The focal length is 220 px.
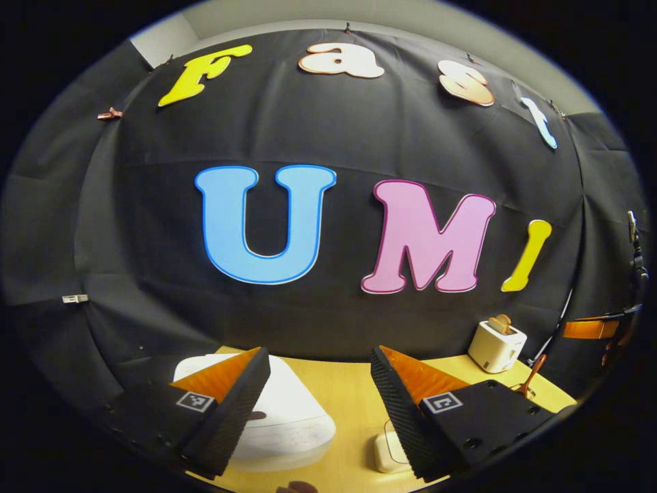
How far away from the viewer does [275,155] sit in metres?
0.41

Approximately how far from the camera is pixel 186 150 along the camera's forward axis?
39.6 centimetres

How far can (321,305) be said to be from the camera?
50.9 cm

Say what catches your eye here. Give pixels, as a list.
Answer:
- white rice cooker [288, 418]
- wooden spoon [535, 369]

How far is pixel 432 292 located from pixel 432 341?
211mm

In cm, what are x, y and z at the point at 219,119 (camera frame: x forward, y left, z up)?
(38.4, 24.9, 33.8)

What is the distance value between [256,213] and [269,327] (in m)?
0.34

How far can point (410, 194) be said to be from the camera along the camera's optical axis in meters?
0.43

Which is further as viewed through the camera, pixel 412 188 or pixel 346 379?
pixel 346 379

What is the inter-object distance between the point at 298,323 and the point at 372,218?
0.35 m

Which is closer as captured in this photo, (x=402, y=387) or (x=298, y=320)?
(x=402, y=387)

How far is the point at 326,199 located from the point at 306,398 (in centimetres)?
43.3

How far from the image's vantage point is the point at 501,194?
429mm

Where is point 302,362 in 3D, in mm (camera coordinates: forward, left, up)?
(586, 76, -404)

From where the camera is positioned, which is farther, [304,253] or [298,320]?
[298,320]

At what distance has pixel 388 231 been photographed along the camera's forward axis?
45.1 cm

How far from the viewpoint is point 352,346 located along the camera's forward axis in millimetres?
576

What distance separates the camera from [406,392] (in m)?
0.07
